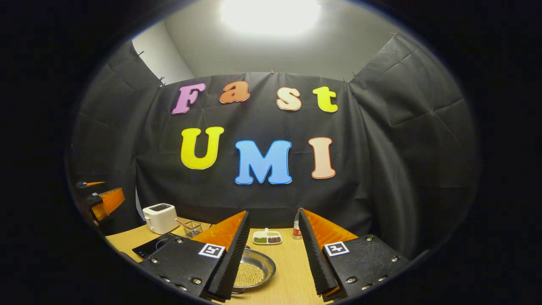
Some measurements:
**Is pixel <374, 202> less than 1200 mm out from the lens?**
Yes.

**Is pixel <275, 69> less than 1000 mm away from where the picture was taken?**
No.

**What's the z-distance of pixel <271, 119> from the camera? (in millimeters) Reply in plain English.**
Maybe 882 mm.

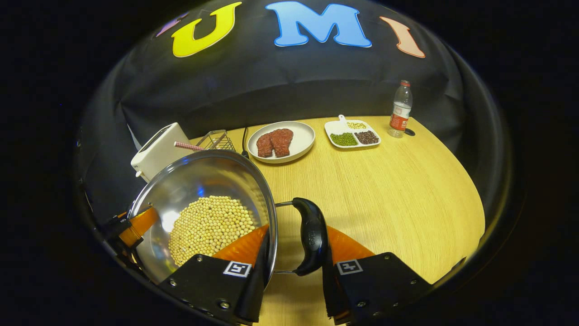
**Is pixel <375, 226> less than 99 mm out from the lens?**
No.

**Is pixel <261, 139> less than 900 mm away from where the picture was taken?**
Yes.

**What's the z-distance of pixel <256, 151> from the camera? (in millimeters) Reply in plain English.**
Maybe 414 mm.

